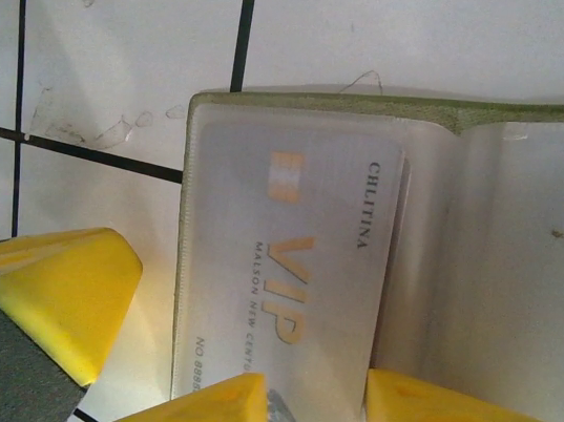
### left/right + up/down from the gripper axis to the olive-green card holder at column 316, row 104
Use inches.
0.0 right / 2.3 up

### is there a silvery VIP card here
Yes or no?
yes

